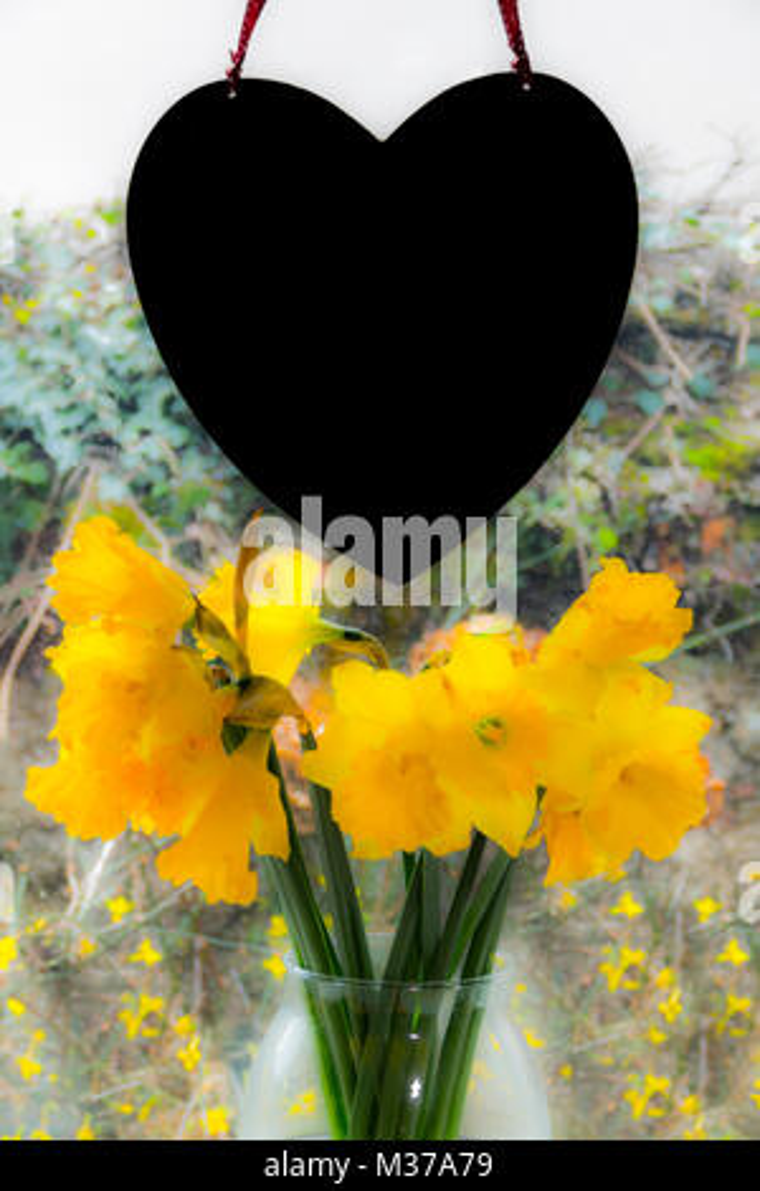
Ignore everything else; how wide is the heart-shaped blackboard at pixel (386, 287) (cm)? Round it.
21
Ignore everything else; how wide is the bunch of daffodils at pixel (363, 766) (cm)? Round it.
24
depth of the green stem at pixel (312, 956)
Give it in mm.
772
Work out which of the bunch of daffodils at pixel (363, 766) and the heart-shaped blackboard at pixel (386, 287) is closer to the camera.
bunch of daffodils
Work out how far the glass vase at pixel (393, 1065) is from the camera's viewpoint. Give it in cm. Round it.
75
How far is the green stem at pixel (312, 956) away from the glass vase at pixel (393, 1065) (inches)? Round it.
2
